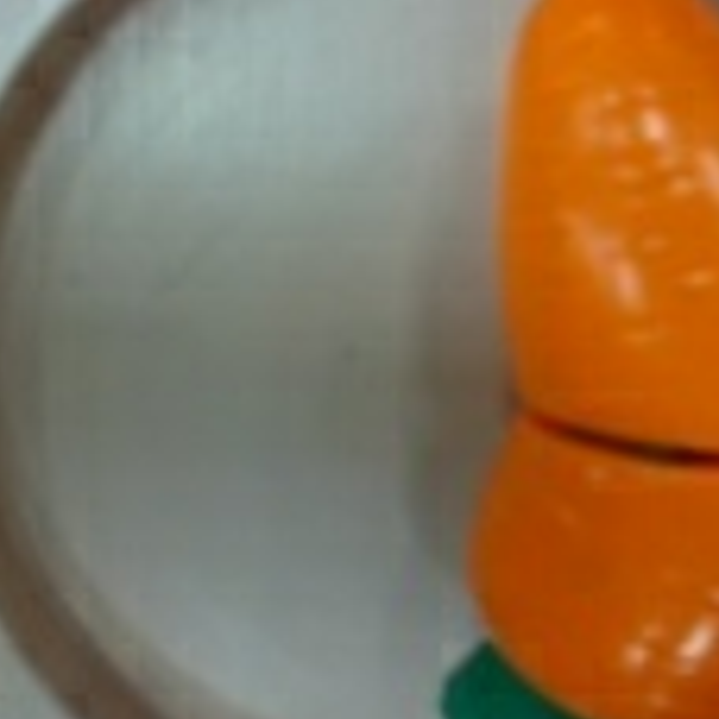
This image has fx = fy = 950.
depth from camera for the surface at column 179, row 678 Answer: Around 11.9 centimeters.
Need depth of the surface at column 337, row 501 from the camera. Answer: Around 11.3 centimeters.
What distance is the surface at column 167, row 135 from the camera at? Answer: Around 10.4 centimeters.
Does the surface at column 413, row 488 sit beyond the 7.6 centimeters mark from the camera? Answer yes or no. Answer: Yes.
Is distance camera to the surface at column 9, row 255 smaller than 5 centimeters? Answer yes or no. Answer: No.
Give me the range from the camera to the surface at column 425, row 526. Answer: Around 11.3 centimeters.
